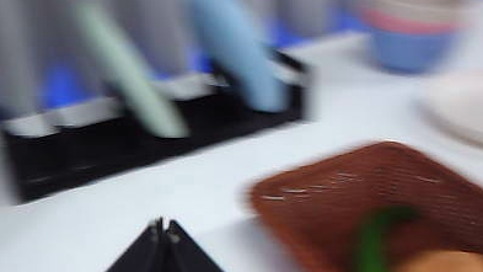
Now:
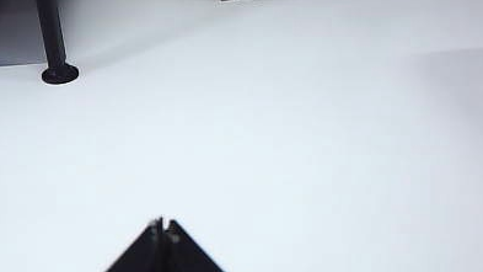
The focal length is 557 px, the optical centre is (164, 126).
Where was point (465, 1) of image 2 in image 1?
[207, 169]
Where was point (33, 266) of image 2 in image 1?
out of view
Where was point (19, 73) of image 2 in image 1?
out of view
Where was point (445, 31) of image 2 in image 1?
[195, 207]
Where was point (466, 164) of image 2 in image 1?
out of view
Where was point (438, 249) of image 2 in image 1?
out of view
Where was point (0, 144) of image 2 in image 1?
out of view
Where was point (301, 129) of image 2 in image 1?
out of view
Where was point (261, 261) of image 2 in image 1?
out of view
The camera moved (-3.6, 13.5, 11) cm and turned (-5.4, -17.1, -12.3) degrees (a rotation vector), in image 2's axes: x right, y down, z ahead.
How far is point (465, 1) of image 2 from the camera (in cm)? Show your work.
Match in image 1: (207, 169)
Lens distortion: small
With the camera's turn undone = (207, 169) rotated by (5.4, 17.1, 12.3) degrees = (376, 145)
Shift in y = 145 - 1 = 144 px
Pixels from centre = 145 - 126 = 19 px
Depth = (focal length × move down - pixels from centre × move ahead) / shift = (557 × 13.5 - 19 × 11) / 144 = (7519.5 - 209) / 144 = 7310.5 / 144 = 50.8 cm
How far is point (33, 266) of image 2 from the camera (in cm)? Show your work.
Match in image 1: out of view, so can't triangulate
Depth ≈ 27.4 cm
